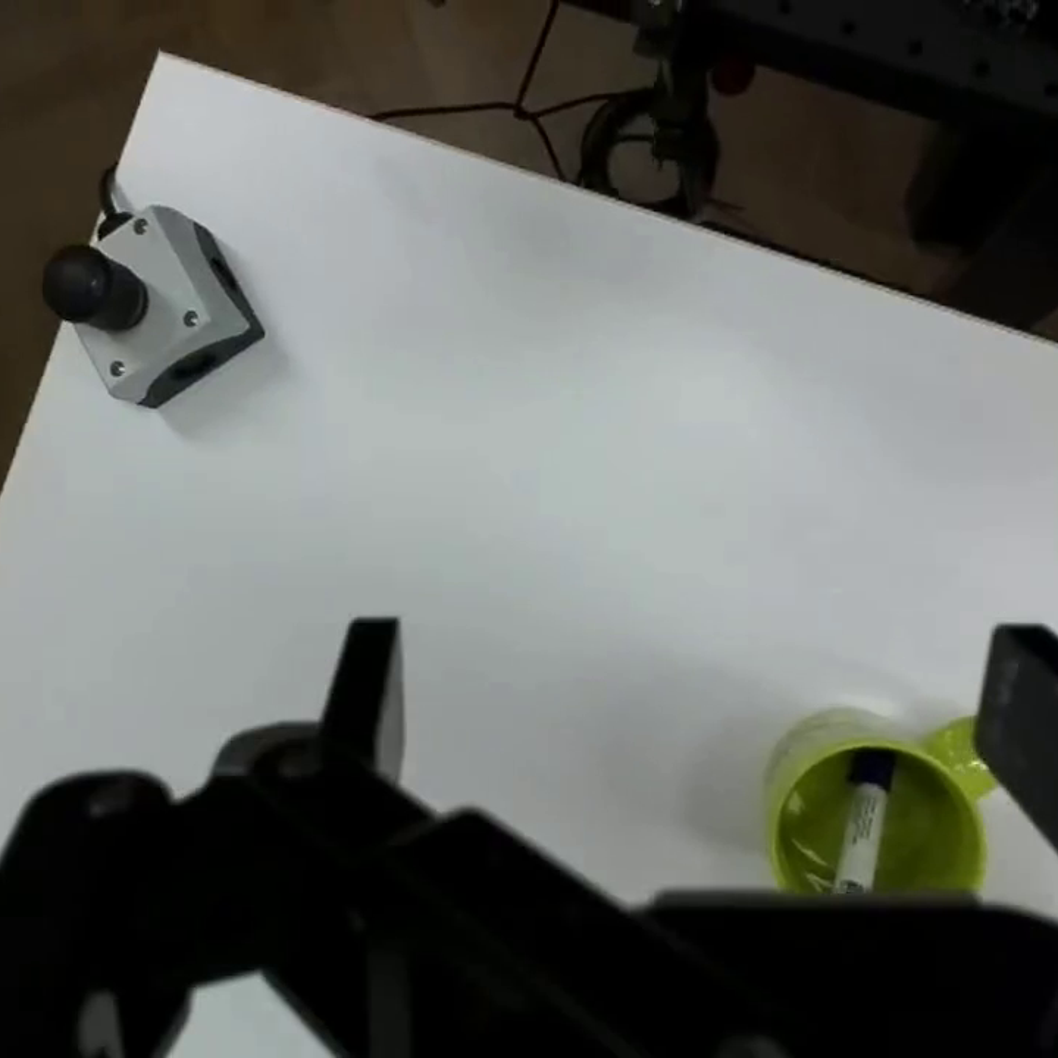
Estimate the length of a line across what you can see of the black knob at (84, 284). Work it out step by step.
Real span ≈ 5.0 cm
Opposite edges: (43, 275), (146, 299)
Apparent span = √((146 - 43)² + (299 - 275)²) = 106 px
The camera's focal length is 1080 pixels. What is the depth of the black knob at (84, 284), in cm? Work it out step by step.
Depth = focal length × real span / apparent span = 1080 × 5.0 / 106 = 50.9 cm
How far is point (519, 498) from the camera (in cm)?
57.3
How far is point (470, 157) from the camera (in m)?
0.585
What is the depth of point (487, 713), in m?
0.574
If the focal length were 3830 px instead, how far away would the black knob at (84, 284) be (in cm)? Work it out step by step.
Depth = focal length × real span / apparent span = 3830 × 5.0 / 106 = 180.7 cm
